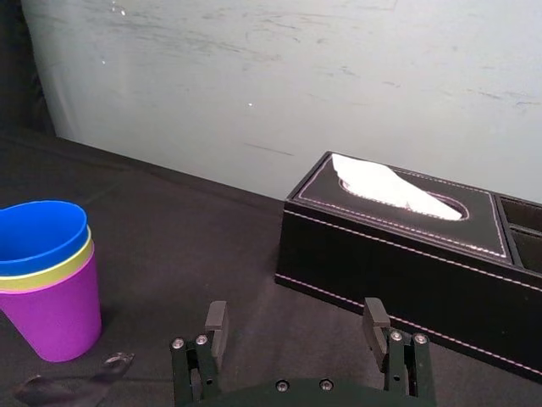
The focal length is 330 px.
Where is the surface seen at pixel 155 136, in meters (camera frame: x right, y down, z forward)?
(-0.301, -0.182, 0.842)

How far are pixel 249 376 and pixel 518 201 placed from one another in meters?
0.29

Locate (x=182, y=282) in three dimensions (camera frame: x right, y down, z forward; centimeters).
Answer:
(-8.8, 7.0, 31.8)

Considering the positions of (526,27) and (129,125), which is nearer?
(526,27)

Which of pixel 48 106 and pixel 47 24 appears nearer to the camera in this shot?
pixel 47 24

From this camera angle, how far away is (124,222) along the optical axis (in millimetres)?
388

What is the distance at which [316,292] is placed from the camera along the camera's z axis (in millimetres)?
312

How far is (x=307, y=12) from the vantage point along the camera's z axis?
570 mm

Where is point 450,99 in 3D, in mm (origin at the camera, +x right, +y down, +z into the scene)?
(287, -179, 541)

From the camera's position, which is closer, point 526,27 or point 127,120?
point 526,27

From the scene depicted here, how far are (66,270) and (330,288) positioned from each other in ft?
0.68

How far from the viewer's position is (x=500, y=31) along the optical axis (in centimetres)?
47.7

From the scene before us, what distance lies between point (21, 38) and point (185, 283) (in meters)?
0.79

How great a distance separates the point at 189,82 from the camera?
2.392 feet

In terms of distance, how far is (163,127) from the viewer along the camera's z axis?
0.82 meters

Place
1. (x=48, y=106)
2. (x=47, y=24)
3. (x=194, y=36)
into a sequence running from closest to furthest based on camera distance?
(x=194, y=36) → (x=47, y=24) → (x=48, y=106)

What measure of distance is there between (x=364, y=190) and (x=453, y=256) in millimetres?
90

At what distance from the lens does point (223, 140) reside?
761mm

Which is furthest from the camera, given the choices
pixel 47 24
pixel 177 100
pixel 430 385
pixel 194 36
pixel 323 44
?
pixel 47 24

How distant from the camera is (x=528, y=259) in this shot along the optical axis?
0.889 feet

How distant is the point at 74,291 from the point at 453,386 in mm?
280

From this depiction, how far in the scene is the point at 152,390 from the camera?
230 millimetres

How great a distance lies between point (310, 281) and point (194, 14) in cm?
60.1
